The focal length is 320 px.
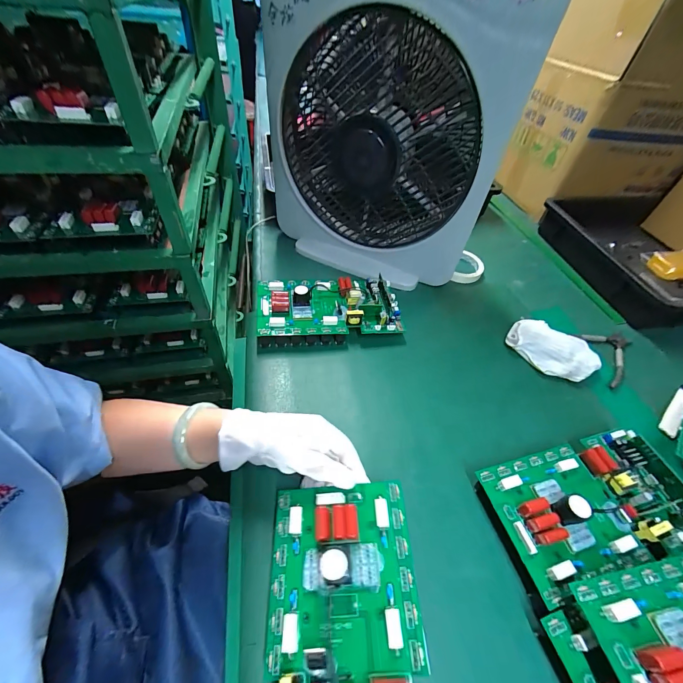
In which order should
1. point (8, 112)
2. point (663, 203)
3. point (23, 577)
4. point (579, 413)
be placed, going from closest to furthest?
1. point (23, 577)
2. point (8, 112)
3. point (579, 413)
4. point (663, 203)

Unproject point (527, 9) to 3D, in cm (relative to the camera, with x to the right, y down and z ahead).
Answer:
(19.7, -35.2, 33.8)

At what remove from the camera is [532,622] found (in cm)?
30.0

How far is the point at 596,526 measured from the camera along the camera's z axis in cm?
34.0

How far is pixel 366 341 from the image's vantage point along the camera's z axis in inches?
20.37

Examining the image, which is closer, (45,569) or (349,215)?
(45,569)

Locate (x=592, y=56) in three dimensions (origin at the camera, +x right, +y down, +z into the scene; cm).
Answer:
(51.2, -58.0, 65.0)

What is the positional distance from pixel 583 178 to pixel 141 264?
936 mm

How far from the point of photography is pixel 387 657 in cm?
24.2

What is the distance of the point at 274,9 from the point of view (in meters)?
0.398

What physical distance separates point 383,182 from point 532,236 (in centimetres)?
47.6

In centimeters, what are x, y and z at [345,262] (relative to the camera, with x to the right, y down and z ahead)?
(0.7, -15.7, 63.2)

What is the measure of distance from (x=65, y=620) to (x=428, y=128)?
680mm

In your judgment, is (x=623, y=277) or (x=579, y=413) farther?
(x=623, y=277)

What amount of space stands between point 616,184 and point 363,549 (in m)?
0.964

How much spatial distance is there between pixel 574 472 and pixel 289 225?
2.000 feet

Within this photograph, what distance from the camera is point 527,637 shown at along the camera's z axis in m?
0.294

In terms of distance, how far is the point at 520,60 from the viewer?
0.368 m

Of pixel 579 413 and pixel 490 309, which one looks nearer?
pixel 579 413

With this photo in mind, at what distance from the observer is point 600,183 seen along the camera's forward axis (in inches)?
29.76

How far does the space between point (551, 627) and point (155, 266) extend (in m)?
0.568

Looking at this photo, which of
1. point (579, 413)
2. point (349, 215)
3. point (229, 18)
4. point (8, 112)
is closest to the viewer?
point (8, 112)

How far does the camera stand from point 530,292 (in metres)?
0.627
